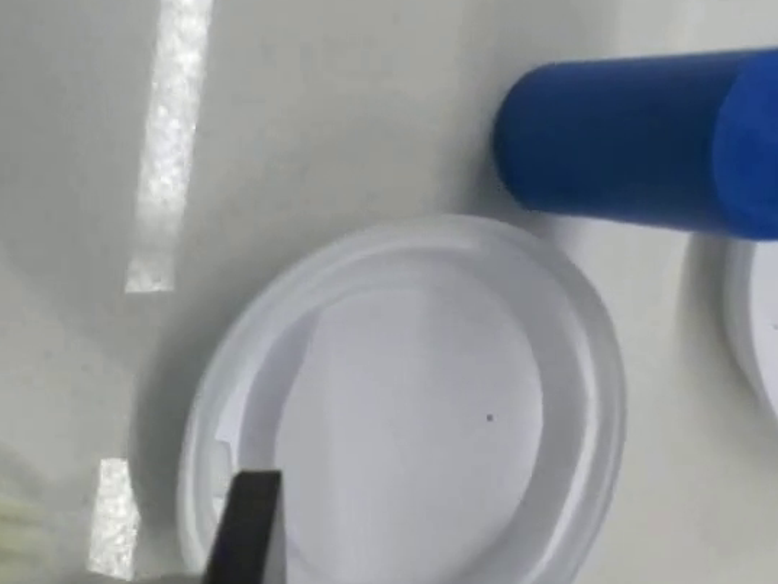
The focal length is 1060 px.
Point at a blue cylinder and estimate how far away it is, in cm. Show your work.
Location: (694, 141)
Endpoints: (670, 57), (670, 226)
Apparent size = 226 - 57 = 169 px
Actual size ≈ 2.7 cm
Distance = focal length × actual size / apparent size = 1060 × 2.7 / 169 = 16.9 cm
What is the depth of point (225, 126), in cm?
18.5
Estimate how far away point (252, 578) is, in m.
0.126
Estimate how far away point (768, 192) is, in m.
0.163
